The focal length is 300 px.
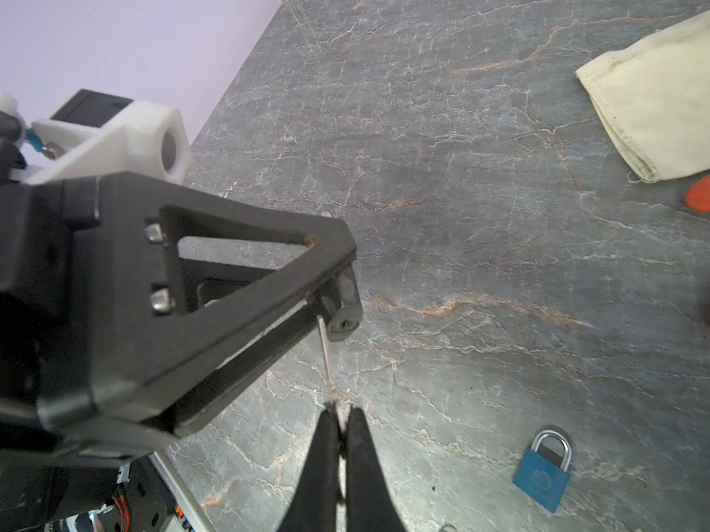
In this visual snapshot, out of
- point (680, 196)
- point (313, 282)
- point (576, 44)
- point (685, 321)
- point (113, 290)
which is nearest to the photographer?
point (113, 290)

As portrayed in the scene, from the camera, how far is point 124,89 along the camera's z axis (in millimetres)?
440

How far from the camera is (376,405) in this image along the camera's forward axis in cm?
26.2

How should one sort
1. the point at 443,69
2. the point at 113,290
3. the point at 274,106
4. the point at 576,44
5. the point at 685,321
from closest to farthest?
the point at 113,290 → the point at 685,321 → the point at 576,44 → the point at 443,69 → the point at 274,106

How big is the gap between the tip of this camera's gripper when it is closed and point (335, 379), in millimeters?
194

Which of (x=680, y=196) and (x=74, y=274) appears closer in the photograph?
(x=74, y=274)

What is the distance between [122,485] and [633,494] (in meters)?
0.44

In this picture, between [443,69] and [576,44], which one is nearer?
[576,44]

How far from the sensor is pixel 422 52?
0.38 metres

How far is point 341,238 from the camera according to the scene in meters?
0.11

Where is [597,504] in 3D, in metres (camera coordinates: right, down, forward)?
(0.149, 0.139, 0.199)

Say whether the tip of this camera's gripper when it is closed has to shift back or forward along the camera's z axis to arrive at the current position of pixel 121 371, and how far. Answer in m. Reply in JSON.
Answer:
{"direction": "back", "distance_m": 0.033}

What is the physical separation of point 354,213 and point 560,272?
0.20 m

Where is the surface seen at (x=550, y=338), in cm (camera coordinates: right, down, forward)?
(14.5, 5.0, 23.5)

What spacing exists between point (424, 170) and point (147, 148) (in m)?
0.26

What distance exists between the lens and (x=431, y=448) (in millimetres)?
238

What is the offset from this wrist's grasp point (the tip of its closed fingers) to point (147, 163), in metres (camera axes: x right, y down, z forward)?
(-0.089, -0.091, 0.034)

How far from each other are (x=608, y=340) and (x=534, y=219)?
0.10m

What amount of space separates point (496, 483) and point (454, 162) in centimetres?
25.9

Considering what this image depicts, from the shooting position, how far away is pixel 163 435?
0.297 ft

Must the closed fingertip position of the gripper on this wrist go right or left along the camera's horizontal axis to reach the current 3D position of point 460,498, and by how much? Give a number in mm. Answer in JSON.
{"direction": "right", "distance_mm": 81}

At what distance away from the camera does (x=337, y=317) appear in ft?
0.38

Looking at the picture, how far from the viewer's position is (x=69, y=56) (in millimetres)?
384

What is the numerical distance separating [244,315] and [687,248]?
301 millimetres

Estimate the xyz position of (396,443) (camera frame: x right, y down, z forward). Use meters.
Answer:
(0.032, 0.134, 0.248)

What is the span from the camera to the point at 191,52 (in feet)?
1.64
